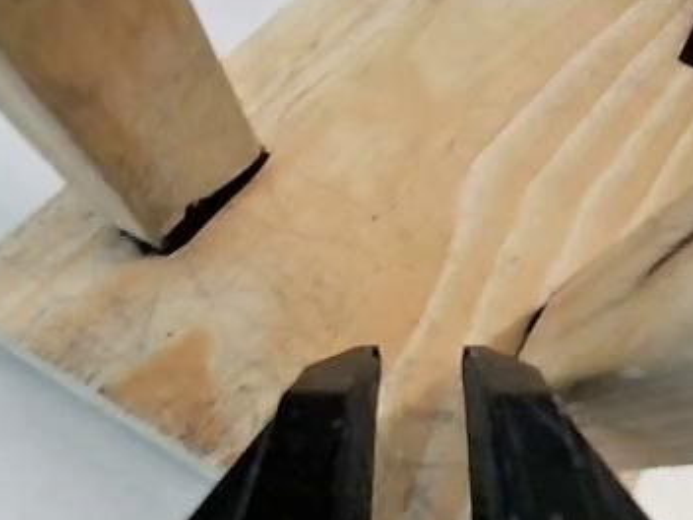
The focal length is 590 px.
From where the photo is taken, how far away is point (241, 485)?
64 mm

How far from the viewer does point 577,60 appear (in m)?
0.16

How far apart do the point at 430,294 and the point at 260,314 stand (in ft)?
0.11

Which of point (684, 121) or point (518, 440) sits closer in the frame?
point (518, 440)

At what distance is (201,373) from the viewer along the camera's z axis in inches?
4.50

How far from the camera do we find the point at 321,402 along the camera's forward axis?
72 millimetres

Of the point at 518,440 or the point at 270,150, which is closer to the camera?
the point at 518,440

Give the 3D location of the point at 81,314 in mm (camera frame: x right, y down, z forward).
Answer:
(-52, 11, 123)

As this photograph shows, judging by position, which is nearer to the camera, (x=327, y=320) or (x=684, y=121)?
(x=327, y=320)

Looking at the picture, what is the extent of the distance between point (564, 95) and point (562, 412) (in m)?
0.11

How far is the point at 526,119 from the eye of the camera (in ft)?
0.48

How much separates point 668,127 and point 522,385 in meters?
0.11

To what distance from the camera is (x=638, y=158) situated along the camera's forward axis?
142 mm

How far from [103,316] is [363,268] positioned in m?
0.05

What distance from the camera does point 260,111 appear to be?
0.480ft

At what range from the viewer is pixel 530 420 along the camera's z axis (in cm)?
6.6

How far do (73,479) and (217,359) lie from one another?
42 millimetres

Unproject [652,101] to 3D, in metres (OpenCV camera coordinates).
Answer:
(0.080, -0.041, 0.153)

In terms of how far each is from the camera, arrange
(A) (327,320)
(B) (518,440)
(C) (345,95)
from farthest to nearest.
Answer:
1. (C) (345,95)
2. (A) (327,320)
3. (B) (518,440)

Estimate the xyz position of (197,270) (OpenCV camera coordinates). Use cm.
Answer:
(-3.0, 0.3, 12.5)

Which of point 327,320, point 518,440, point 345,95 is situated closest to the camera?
point 518,440

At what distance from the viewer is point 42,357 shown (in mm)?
126

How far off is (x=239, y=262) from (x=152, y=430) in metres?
0.04
